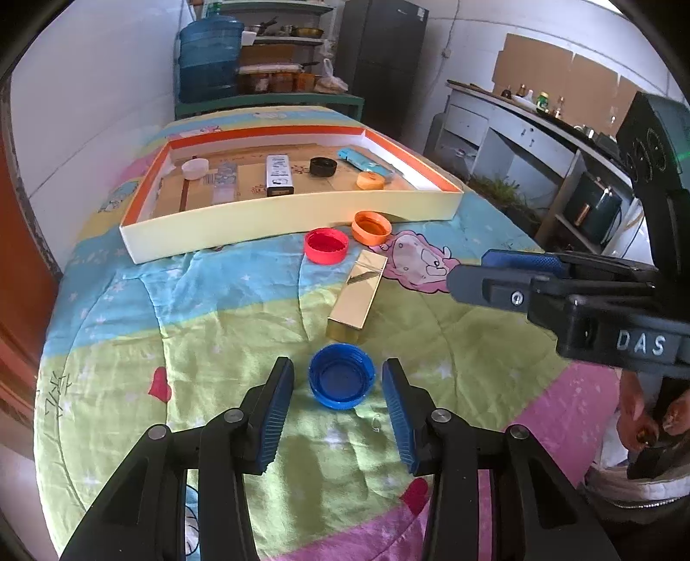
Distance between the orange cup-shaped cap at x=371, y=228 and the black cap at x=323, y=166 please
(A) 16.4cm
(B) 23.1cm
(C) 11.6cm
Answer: C
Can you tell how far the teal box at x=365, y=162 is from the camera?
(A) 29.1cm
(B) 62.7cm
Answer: A
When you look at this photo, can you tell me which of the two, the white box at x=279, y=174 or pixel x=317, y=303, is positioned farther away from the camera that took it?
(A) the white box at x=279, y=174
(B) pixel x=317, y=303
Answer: A
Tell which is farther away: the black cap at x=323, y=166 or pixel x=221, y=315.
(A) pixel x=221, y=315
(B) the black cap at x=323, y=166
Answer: B
